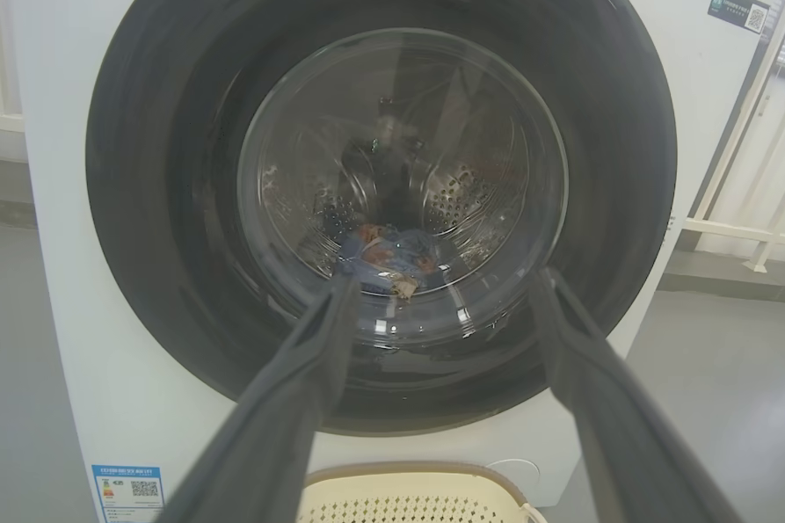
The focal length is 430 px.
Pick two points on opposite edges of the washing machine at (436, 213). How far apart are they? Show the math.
Real span ≈ 58.0 cm
Edge pixels: (37, 213), (686, 213)
Span in the image = 686 − 37 = 649 px
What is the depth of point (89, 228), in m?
0.333
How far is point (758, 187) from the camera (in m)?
1.473
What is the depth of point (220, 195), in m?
0.347
